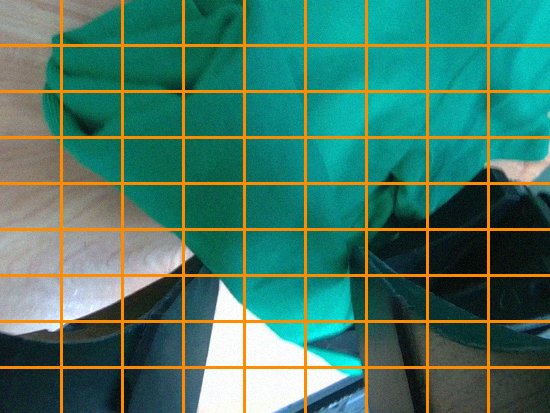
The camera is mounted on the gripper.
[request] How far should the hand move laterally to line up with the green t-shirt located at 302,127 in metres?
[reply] 0.006 m to the right
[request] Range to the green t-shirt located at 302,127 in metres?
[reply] 0.129 m
